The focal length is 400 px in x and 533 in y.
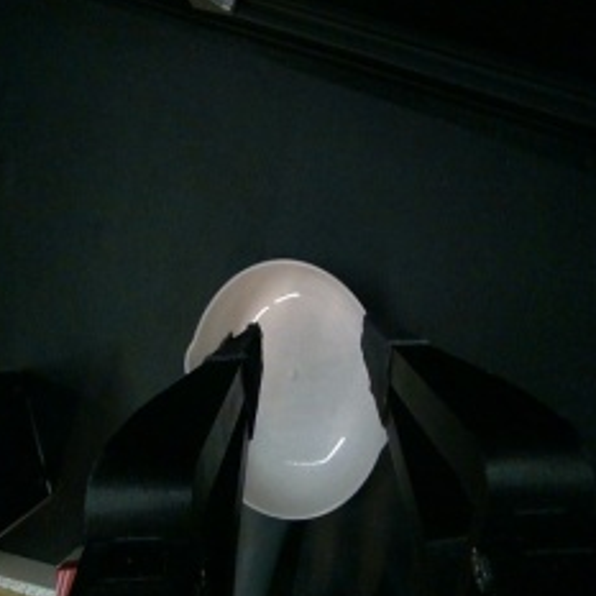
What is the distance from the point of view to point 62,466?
0.903ft

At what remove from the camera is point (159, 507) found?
0.231 feet

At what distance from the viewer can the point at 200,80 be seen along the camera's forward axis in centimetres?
26.3

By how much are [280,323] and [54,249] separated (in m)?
0.167

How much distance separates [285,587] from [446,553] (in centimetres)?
17.6

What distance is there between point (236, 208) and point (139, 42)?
4.44 inches

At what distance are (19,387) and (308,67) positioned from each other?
10.03 inches

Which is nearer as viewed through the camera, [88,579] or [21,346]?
[88,579]

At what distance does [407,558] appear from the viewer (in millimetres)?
237

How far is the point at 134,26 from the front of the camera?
0.888ft

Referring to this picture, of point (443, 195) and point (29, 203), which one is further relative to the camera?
point (29, 203)

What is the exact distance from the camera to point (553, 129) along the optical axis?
0.228 metres

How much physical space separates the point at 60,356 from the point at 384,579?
0.787 feet

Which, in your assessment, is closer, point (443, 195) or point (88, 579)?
point (88, 579)

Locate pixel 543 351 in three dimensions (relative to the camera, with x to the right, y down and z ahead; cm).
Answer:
(13.9, 2.3, 22.8)

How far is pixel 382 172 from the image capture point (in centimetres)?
24.3

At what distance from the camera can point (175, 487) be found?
7.1cm

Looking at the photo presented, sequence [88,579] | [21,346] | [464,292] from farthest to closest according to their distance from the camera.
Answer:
[21,346], [464,292], [88,579]

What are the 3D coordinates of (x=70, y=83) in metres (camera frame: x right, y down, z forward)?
(-0.161, -0.114, 0.278)

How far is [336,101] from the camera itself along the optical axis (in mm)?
248

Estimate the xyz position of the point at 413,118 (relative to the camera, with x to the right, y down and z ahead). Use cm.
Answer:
(6.9, -8.1, 24.1)

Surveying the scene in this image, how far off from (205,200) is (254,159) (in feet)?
0.124

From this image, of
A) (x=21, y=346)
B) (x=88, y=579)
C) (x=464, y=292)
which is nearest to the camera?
(x=88, y=579)
